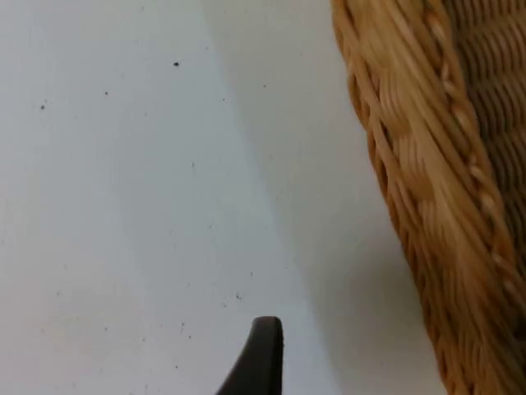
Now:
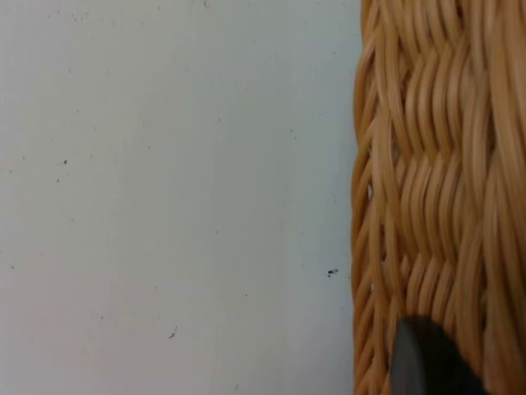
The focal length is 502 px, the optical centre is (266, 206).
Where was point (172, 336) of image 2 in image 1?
out of view
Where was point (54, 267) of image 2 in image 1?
out of view
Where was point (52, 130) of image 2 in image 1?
out of view
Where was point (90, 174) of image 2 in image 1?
out of view
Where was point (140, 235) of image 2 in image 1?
out of view
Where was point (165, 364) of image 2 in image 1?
out of view
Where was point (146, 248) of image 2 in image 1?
out of view
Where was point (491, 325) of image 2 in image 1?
on the gripper
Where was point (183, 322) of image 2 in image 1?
out of view
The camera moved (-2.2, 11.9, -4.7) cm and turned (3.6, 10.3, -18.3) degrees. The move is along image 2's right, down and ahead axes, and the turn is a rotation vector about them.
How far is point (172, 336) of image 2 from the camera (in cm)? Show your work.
Match in image 1: out of view, so can't triangulate
Depth ≈ 22.2 cm
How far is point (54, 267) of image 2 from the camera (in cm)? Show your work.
Match in image 1: out of view, so can't triangulate
Depth ≈ 19.4 cm
